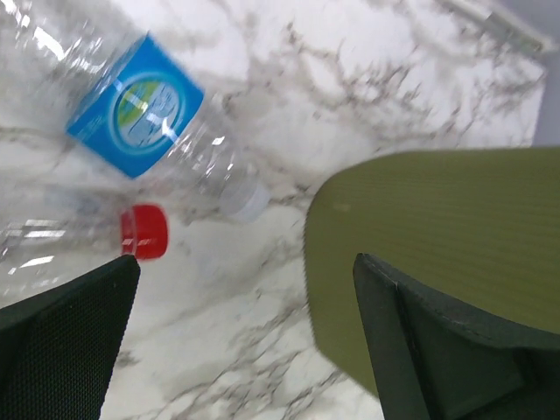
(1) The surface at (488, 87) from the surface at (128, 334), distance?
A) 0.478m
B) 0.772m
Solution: A)
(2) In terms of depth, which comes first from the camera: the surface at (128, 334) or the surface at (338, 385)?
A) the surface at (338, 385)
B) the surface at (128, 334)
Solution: B)
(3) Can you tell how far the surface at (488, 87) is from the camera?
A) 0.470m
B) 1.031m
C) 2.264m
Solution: A)
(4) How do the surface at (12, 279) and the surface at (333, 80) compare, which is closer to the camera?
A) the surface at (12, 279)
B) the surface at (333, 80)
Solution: A)
